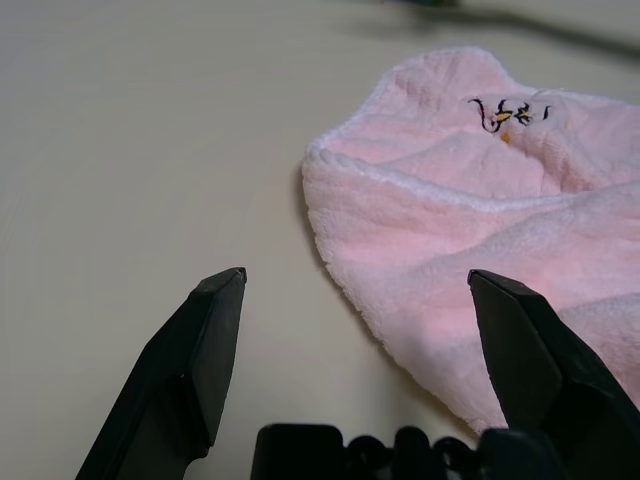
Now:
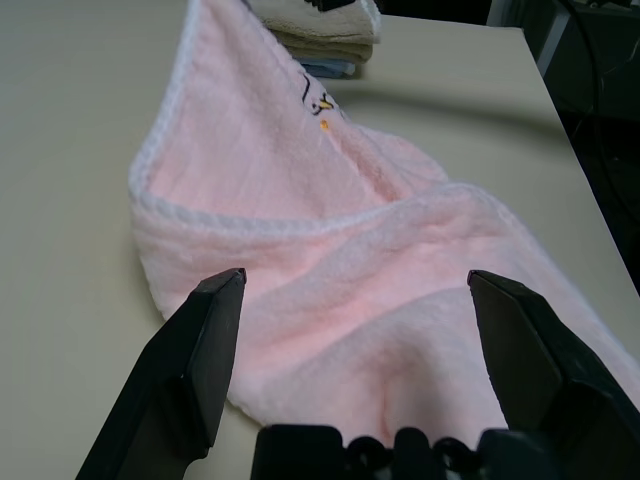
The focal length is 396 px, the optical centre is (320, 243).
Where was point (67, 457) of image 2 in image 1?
hidden
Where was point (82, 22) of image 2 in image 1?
out of view
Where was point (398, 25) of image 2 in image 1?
out of view
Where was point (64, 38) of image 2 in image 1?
out of view
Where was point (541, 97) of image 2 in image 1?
out of view
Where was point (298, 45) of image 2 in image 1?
out of view
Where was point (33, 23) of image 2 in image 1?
out of view
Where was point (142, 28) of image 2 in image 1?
out of view
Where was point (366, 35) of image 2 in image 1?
out of view
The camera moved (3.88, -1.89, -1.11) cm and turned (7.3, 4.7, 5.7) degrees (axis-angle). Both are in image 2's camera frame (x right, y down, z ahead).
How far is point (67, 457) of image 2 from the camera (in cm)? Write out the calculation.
In image 1: hidden, so can't triangulate
Depth: about 16.2 cm
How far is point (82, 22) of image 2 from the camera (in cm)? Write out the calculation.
In image 1: out of view, so can't triangulate
Depth: about 61.7 cm
